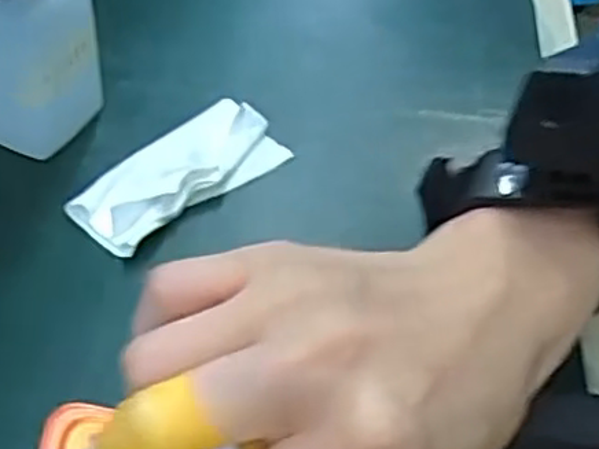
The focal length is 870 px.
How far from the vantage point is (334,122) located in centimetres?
43.5

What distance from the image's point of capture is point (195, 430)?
0.648 feet

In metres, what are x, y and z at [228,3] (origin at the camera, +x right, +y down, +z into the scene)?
(-0.041, -0.130, 0.500)

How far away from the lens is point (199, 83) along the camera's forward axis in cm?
44.1

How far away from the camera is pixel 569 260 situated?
27.0 cm

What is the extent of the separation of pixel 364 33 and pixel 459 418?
0.31 metres

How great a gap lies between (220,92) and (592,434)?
235mm

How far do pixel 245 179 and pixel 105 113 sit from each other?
0.268 feet

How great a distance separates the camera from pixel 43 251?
0.36 metres

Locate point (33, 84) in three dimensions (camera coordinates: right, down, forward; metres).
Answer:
(-0.117, -0.062, 0.369)

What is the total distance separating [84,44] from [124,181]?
0.07 metres

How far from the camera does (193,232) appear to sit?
15.01 inches

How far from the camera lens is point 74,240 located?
368 mm

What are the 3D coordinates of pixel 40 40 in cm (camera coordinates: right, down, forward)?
(-11.2, -8.0, 36.1)

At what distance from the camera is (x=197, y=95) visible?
43.3 centimetres

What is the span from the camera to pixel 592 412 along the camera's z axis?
0.30 meters

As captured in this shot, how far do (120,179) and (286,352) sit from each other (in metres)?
0.20
